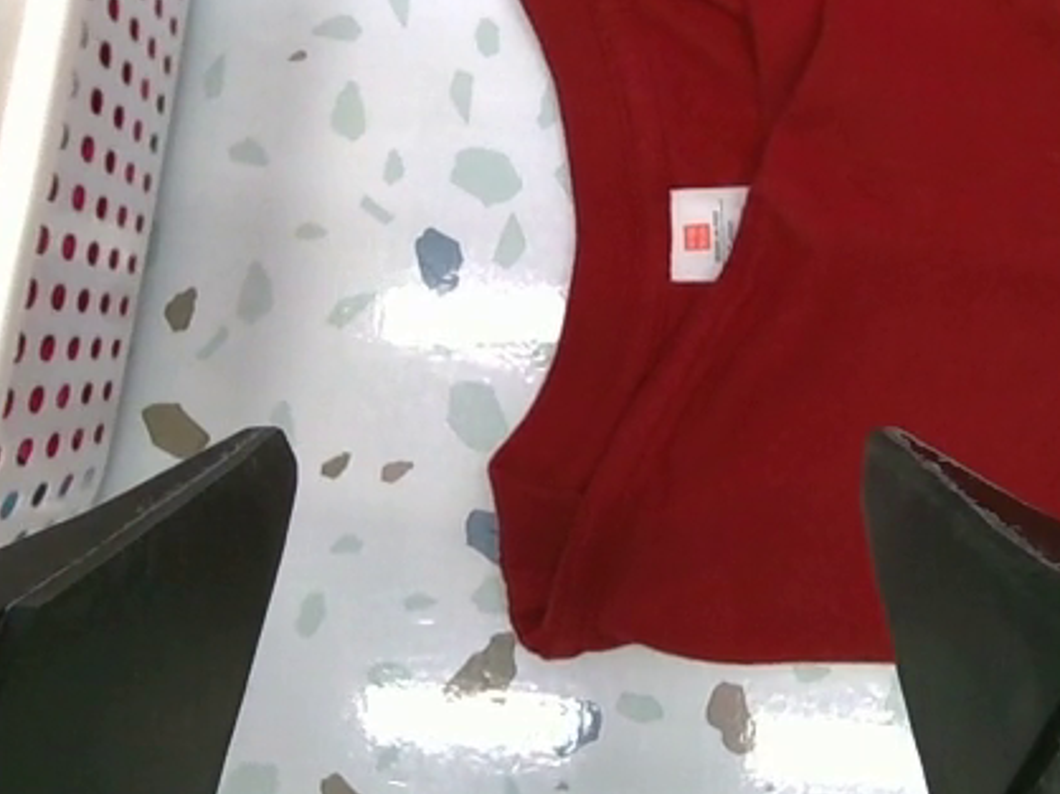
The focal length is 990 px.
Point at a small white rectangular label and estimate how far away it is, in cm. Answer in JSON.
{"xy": [703, 214], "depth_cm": 26.4}
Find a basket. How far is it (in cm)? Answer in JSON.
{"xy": [39, 353], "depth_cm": 21.3}
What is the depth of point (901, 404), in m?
0.249
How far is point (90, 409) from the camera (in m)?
0.241
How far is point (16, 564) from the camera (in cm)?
9.1
